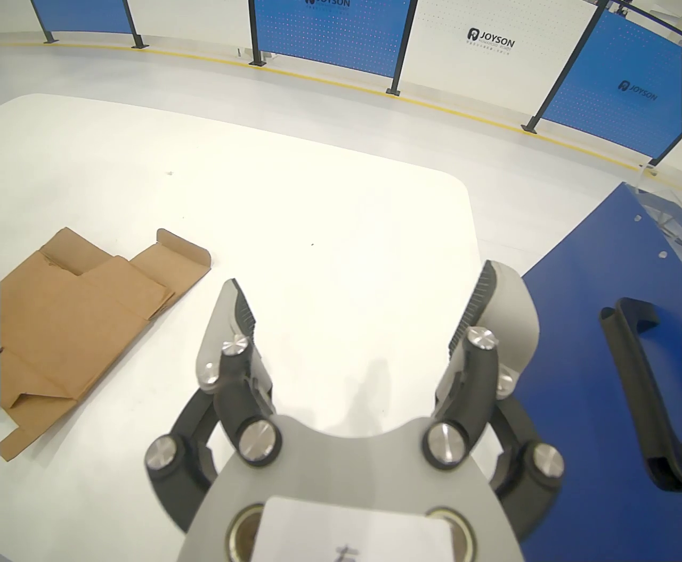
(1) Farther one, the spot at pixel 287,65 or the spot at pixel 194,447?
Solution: the spot at pixel 287,65
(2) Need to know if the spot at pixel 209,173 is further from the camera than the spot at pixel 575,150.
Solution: nope
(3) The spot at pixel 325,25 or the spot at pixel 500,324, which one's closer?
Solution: the spot at pixel 500,324
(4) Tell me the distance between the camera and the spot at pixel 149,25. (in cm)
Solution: about 255 cm
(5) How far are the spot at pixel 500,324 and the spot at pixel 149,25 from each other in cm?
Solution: about 442 cm
